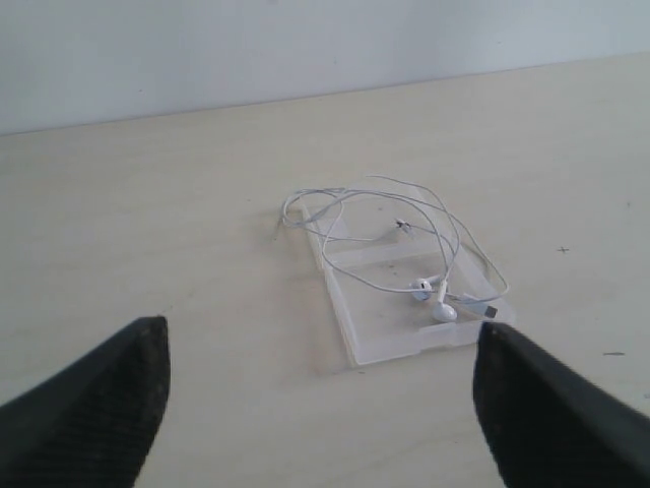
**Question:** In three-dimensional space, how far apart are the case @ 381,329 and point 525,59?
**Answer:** 22.4 inches.

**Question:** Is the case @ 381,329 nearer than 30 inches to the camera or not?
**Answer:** Yes.

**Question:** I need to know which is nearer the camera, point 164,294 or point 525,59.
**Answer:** Point 164,294.

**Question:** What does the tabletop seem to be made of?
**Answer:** It seems to be made of light wood or a wood-look material.

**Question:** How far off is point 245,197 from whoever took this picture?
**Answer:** 18.8 inches.

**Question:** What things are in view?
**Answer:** A pair of white wired earphones, a shallow clear tray, a light tabletop, a pale wall and two dark gripper fingers are in view.

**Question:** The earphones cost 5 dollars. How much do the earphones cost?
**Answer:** The earphones cost 5 dollars.

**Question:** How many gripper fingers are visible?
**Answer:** Two gripper fingers.

